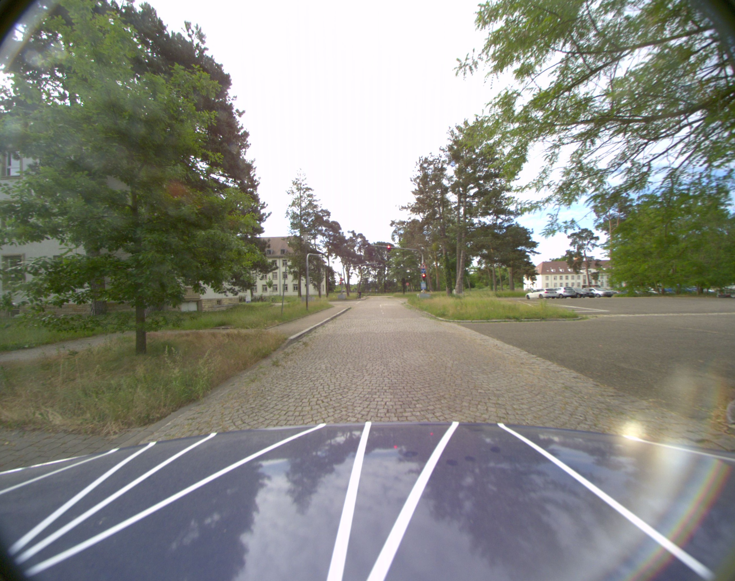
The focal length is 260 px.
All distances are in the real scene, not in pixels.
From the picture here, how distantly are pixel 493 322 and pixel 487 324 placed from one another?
43cm

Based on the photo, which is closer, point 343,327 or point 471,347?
point 471,347

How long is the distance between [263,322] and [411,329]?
6433mm

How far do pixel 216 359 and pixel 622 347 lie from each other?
10259mm

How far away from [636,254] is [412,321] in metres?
9.97

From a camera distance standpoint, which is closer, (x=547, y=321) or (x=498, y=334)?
(x=498, y=334)

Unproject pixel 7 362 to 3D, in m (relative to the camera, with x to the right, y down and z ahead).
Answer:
(-9.10, 1.75, 6.50)

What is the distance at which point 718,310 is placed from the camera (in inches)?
600

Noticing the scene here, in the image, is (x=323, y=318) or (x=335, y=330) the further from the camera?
(x=323, y=318)

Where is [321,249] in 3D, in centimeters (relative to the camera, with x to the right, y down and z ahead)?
(-855, -784, 4626)

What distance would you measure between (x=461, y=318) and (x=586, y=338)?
5.52 m

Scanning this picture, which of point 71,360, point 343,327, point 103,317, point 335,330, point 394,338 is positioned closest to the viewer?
point 71,360

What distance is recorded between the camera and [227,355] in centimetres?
581

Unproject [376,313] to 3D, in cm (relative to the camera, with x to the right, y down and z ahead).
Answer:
(55, 147, 1873)

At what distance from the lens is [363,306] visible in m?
28.0

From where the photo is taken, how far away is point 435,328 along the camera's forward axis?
11.3 m

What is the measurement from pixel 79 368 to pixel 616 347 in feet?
42.4

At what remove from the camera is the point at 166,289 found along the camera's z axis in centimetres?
475

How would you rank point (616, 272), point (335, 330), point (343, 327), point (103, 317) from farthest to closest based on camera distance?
point (616, 272) → point (103, 317) → point (343, 327) → point (335, 330)

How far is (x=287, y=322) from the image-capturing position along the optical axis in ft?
41.9

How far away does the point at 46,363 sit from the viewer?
6.02 meters

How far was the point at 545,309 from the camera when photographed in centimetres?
1408

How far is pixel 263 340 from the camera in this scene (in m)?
7.54
